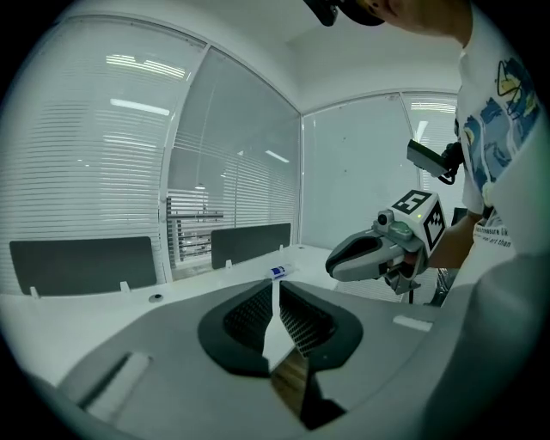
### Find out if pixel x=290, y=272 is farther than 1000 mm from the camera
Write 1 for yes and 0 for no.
0

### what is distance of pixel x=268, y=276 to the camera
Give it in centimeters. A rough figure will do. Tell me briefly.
The depth of pixel x=268, y=276 is 67 cm.

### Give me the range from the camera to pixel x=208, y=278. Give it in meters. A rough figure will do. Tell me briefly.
The depth of pixel x=208, y=278 is 0.62 m.

